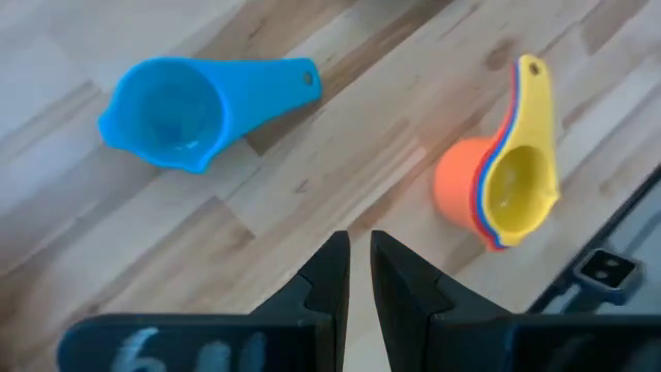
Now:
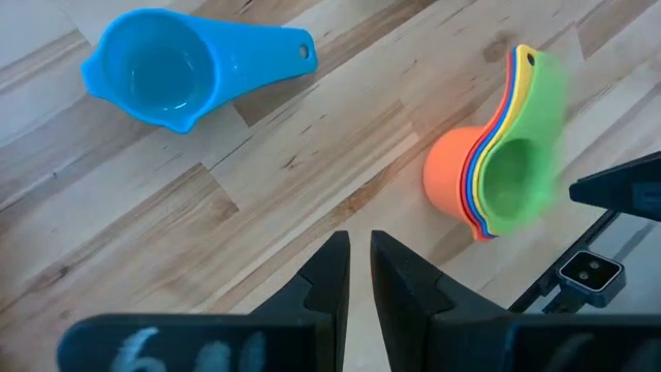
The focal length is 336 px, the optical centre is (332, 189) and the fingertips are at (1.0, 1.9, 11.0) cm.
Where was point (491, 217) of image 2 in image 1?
[500, 224]
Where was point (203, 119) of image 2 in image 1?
[216, 158]
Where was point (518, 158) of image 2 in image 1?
[523, 164]
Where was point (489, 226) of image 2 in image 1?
[499, 233]
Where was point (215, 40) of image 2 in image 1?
[221, 81]
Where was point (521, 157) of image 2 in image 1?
[525, 163]
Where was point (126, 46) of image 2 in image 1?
[138, 95]
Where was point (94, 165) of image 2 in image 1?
[114, 208]
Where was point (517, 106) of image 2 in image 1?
[522, 117]
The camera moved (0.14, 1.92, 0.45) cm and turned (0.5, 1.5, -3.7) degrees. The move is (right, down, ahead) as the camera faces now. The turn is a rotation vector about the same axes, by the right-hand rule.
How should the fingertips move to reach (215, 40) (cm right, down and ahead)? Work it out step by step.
In image 1: (221, 81)
Lens distortion: small
Corrected for the turn = (221, 81) rotated by (-0.5, -1.5, 3.7) degrees = (219, 76)
Disparity in y = 76 - 40 = 36 px
Pixels from centre = 76 - 189 = -113 px
Depth = (focal length * move down - pixels from centre * move ahead) / disparity = (336 * 1.92 - (-113) * 0.45) / 36 = (645.12 - (-50.85)) / 36 = 695.97 / 36 = 19.3 cm
Right of the camera = (x - centre x) * depth / focal length = (215 - 332) * 19.3 / 336 = -6.7 cm
Down from the camera = (y - centre y) * depth / focal length = (40 - 189) * 19.3 / 336 = -8.6 cm
Offset = (right, down, depth) - fingertips = (-6.7, -8.6, 19.3) - (1.0, 1.9, 11.0) = (-7.7, -10.5, 8.3) cm
Between the fingers? no
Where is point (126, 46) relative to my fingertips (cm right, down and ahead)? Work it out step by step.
In image 1: (138, 95)
Lens distortion: small
Corrected for the turn = (138, 95) rotated by (-0.5, -1.5, 3.7) degrees = (133, 84)
Disparity in y = 84 - 46 = 38 px
Pixels from centre = 84 - 189 = -105 px
Depth = (focal length * move down - pixels from centre * move ahead) / disparity = (336 * 1.92 - (-105) * 0.45) / 38 = (645.12 - (-47.25)) / 38 = 692.37 / 38 = 18.2 cm
Right of the camera: about -11.3 cm
Down from the camera: about -7.8 cm
Offset = (right, down, depth) - fingertips = (-11.3, -7.8, 18.2) - (1.0, 1.9, 11.0) = (-12.3, -9.7, 7.2) cm
Between the fingers? no
